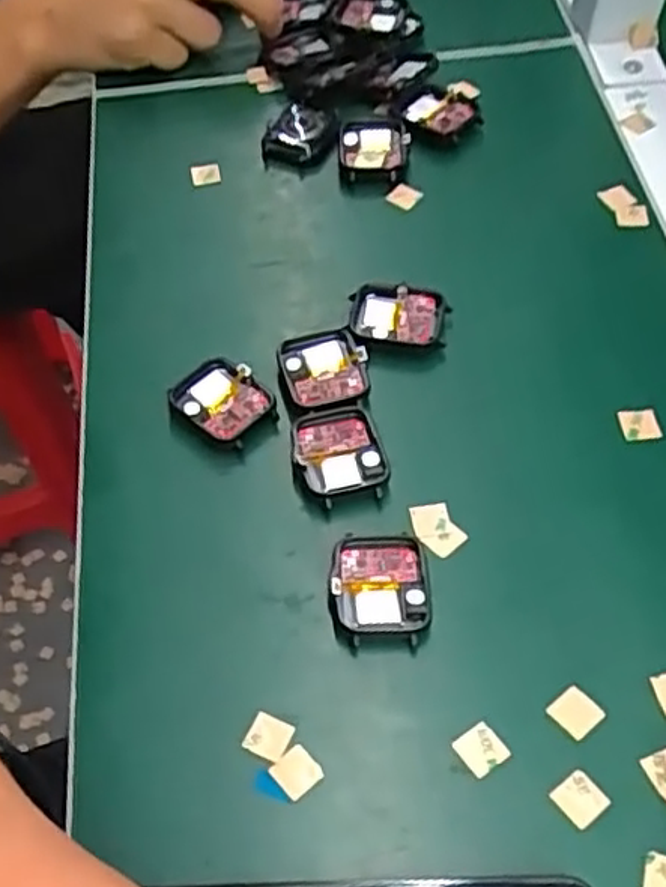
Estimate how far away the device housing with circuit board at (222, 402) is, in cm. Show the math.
Endpoints: (184, 377), (240, 446)
True span ≈ 4.1 cm
Apparent span = √((240 − 184)² + (446 − 377)²) = 89 px
Focal length ≈ 880 px
Depth = focal length × true span / apparent span = 880 × 4.1 / 89 = 40.5 cm
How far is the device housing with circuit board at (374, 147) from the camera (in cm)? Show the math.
Endpoints: (338, 151), (408, 151)
True span ≈ 4.0 cm
Apparent span = 408 − 338 = 70 px
Depth = focal length × true span / apparent span = 880 × 4.0 / 70 = 50.3 cm
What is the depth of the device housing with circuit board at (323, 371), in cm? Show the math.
Endpoints: (278, 377), (367, 360)
True span ≈ 4.3 cm
Apparent span = √((367 − 278)² + (377 − 360)²) = 91 px
Depth = focal length × true span / apparent span = 880 × 4.3 / 91 = 41.6 cm
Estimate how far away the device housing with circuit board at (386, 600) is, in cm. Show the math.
Endpoints: (356, 537), (356, 649)
True span ≈ 4.5 cm
Apparent span = 649 − 537 = 112 px
Depth = focal length × true span / apparent span = 880 × 4.5 / 112 = 35.4 cm
